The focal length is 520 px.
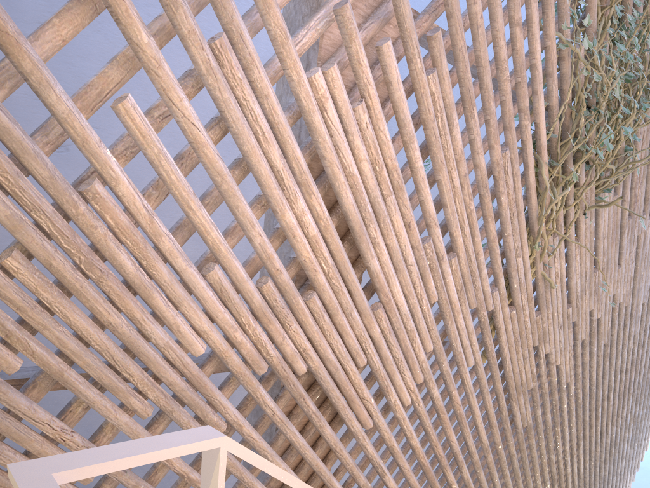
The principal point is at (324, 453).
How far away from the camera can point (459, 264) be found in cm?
155

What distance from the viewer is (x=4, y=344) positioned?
82 centimetres

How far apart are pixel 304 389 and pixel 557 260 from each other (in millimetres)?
1255

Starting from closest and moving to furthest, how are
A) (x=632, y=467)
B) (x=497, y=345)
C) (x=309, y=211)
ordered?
(x=309, y=211), (x=497, y=345), (x=632, y=467)

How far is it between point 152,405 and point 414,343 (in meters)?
1.66

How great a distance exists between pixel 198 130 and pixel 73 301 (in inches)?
66.9

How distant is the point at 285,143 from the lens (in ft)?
3.20

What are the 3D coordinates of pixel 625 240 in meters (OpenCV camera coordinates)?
(1.40, -1.00, 2.44)

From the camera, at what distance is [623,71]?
1.79 m

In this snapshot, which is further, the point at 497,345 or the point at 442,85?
the point at 497,345

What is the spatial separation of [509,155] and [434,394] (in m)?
0.72

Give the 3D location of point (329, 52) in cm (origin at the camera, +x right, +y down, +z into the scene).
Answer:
(1, -82, 106)

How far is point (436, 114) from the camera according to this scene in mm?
1236

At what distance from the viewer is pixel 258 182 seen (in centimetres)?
98

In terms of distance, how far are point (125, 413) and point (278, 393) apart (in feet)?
1.48

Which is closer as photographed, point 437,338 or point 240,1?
point 437,338

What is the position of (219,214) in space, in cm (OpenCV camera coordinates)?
(-51, -116, 253)

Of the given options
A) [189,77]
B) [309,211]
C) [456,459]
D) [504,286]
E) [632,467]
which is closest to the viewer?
[189,77]

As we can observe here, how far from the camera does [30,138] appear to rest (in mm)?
699

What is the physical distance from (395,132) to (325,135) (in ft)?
7.67

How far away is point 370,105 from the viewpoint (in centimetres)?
108

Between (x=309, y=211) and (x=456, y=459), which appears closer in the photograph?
(x=309, y=211)

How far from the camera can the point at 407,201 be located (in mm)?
1264
